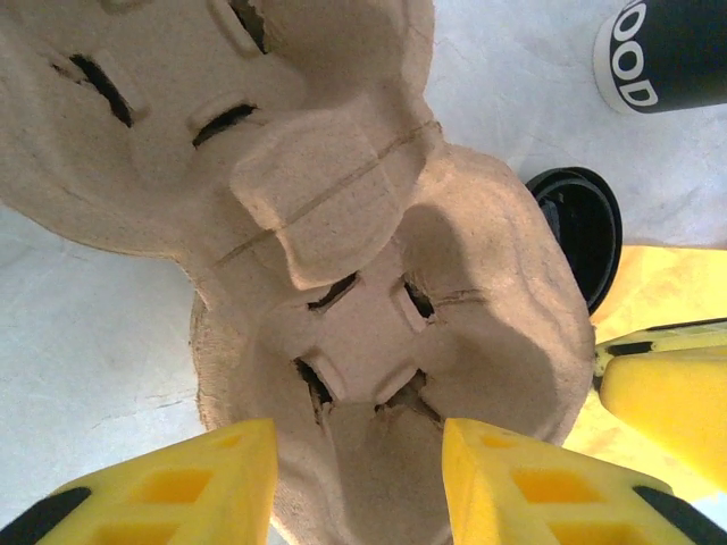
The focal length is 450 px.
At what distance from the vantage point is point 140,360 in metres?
0.173

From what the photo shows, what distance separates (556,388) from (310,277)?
0.285ft

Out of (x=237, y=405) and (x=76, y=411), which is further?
(x=76, y=411)

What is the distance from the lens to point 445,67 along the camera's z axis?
0.222m

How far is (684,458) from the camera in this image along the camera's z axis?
10.6 centimetres

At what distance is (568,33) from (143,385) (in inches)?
11.34

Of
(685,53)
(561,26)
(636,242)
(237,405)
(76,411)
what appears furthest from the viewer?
(636,242)

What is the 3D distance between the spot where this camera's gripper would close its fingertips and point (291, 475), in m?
0.027

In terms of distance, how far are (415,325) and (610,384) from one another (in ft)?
0.204

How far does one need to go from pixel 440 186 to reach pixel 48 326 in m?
0.145

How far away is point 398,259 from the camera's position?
0.506ft

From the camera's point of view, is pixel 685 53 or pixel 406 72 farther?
pixel 685 53

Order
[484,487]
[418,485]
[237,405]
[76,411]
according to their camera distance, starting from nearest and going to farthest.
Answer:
[484,487] < [237,405] < [418,485] < [76,411]

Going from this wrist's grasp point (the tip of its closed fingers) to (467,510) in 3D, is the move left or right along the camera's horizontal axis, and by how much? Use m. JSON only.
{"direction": "right", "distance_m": 0.018}

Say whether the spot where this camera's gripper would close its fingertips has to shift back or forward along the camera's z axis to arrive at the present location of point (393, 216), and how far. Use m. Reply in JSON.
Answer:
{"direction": "forward", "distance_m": 0.022}

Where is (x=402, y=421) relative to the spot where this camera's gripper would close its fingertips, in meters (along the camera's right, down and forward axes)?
(0.015, 0.015, 0.058)

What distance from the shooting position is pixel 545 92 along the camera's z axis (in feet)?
0.826

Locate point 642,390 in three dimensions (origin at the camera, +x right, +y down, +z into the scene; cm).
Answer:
(7.5, 3.1, 11.7)

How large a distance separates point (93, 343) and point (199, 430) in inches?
2.15

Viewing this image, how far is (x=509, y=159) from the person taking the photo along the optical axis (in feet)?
0.800

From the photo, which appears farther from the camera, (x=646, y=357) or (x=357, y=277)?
(x=357, y=277)

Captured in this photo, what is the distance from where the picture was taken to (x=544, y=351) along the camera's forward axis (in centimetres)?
13.8

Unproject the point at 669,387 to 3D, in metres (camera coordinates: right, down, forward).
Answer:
(0.078, 0.029, 0.111)

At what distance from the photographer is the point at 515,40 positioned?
0.240 meters

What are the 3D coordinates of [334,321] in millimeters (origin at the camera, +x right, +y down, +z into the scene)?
(-7, 16, 145)

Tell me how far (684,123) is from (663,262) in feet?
0.327

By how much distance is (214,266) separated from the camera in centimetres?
10.3
